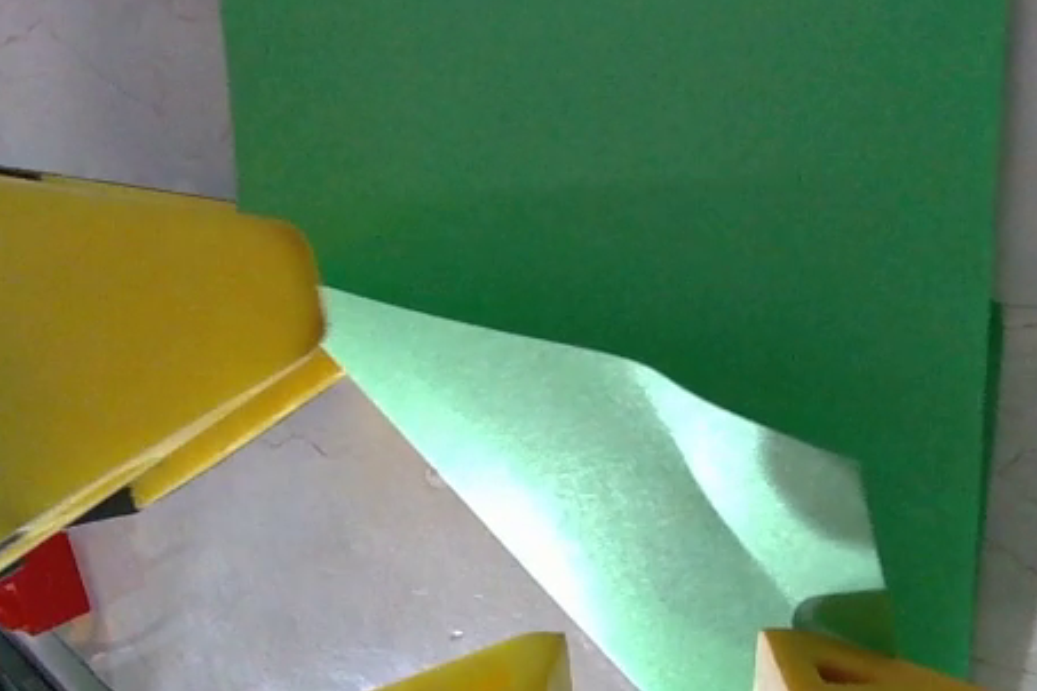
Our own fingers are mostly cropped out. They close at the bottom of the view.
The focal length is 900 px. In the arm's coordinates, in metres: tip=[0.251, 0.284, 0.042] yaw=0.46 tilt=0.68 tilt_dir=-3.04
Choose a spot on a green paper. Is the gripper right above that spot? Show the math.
Green paper: pixel (623, 74)
Where the gripper would land: (795, 572)
Error right in the picture ~ -0.026 m
Error up in the picture ~ 0.062 m
Picture right, in the arm's axes = (cos(yaw), sin(yaw)) = (cos(0.46), sin(0.46)) = (0.896, 0.444)
Picture up, in the arm's axes = (-sin(yaw), cos(yaw)) = (-0.444, 0.896)
Move = error right * picture right + error up * picture up = -0.026 * (0.896, 0.444) + 0.062 * (-0.444, 0.896) = (-0.051, 0.044) m
Target = tip + move = (0.251, 0.284) + (-0.051, 0.044) = (0.200, 0.328) m
Length of the move = sqrt((-0.051)**2 + 0.044**2) = 0.067 m
Lined up (within 0.02 m)? 0.067 >= 0.02, so no
